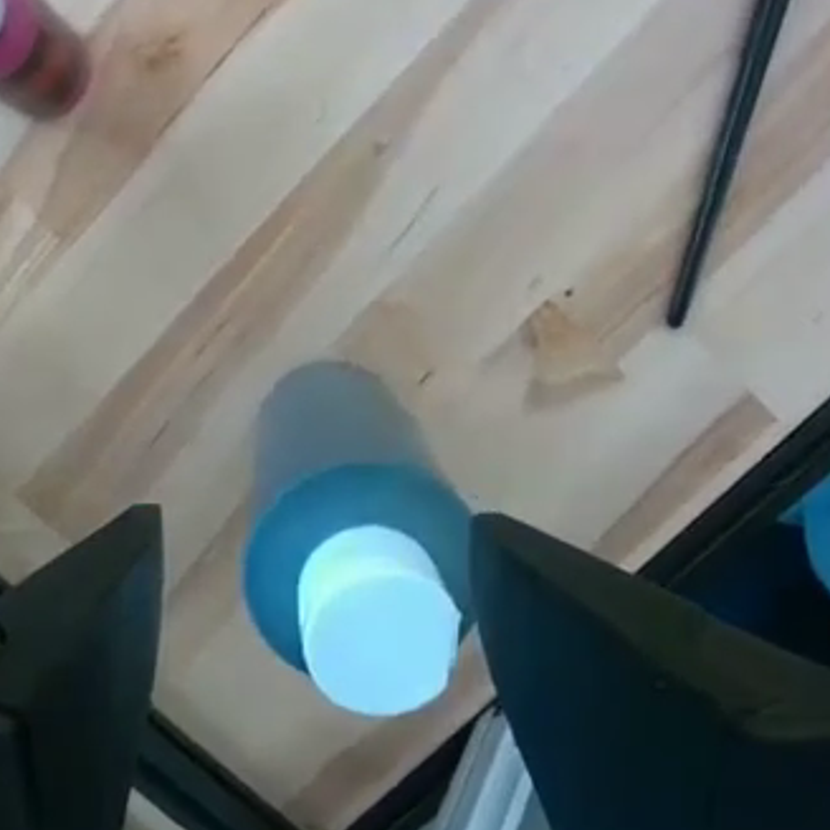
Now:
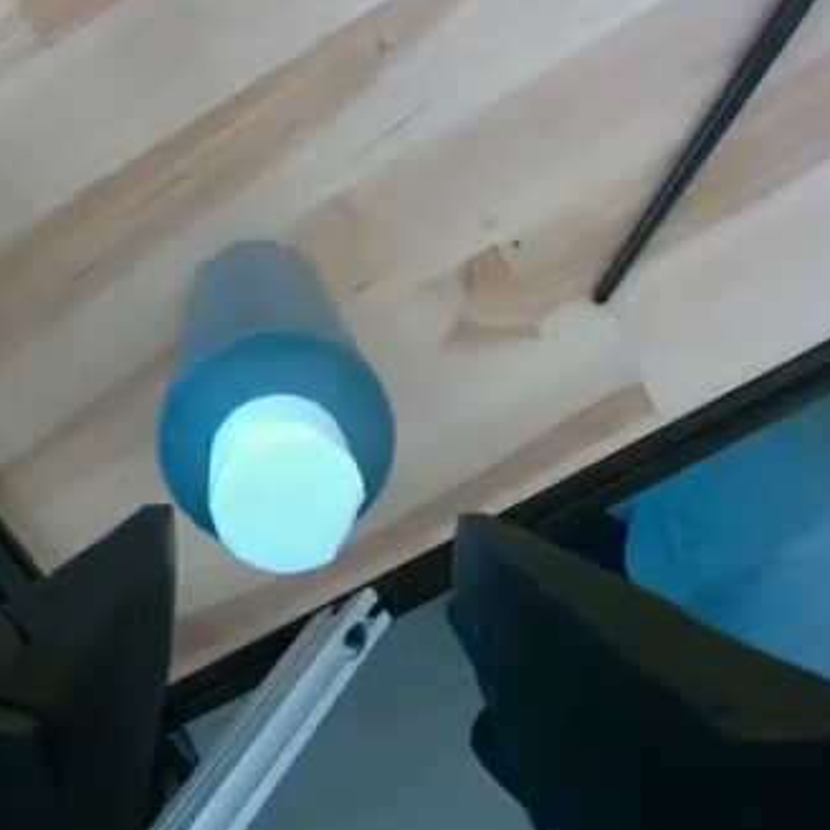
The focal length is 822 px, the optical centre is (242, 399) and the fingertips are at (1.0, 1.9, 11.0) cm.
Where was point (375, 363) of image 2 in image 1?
[450, 460]
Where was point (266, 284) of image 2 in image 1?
[324, 409]
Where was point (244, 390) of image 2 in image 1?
[319, 530]
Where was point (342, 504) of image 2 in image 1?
[441, 628]
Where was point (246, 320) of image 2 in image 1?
[309, 455]
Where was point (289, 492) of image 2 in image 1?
[383, 628]
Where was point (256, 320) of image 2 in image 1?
[318, 453]
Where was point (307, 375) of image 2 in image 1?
[376, 501]
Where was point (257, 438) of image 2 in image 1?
[338, 580]
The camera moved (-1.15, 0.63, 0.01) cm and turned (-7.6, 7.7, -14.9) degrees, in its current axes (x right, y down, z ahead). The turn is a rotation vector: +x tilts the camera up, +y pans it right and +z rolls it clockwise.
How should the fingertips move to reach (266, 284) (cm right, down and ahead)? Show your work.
Match in image 1: (324, 409)
Lens distortion: small
Corrected for the turn = (324, 409) rotated by (7.6, -7.7, 14.9) degrees = (223, 307)
Parallax in x = 223 - 266 = -43 px
Pixels from centre = 223 - 242 = -19 px
Depth = (focal length * move right - pixels from centre * move ahead) / parallax = (822 * (-1.15) - (-19) * 0.01) / (-43) = (-945.3 - (-0.19)) / (-43) = -945.11 / (-43) = 22.0 cm
Right of the camera = (x - centre x) * depth / focal length = (266 - 242) * 22.0 / 822 = 0.6 cm
Down from the camera = (y - centre y) * depth / focal length = (284 - 399) * 22.0 / 822 = -3.1 cm
From the fingertips = (right, down, depth) - fingertips = (0.6, -3.1, 22.0) - (1.0, 1.9, 11.0) = (-0.4, -5.0, 11.0) cm
Between the fingers? no
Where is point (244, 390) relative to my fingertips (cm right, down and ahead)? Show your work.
Match in image 1: (319, 530)
Lens distortion: small
Corrected for the turn = (319, 530) rotated by (7.6, -7.7, 14.9) degrees = (187, 422)
Parallax in x = 187 - 244 = -57 px
Pixels from centre = 187 - 242 = -55 px
Depth = (focal length * move right - pixels from centre * move ahead) / parallax = (822 * (-1.15) - (-55) * 0.01) / (-57) = (-945.3 - (-0.55)) / (-57) = -944.75 / (-57) = 16.6 cm
Right of the camera = (x - centre x) * depth / focal length = (244 - 242) * 16.6 / 822 = 0.0 cm
Down from the camera = (y - centre y) * depth / focal length = (390 - 399) * 16.6 / 822 = -0.2 cm
From the fingertips = (right, down, depth) - fingertips = (0.0, -0.2, 16.6) - (1.0, 1.9, 11.0) = (-1.0, -2.1, 5.6) cm
Between the fingers? no
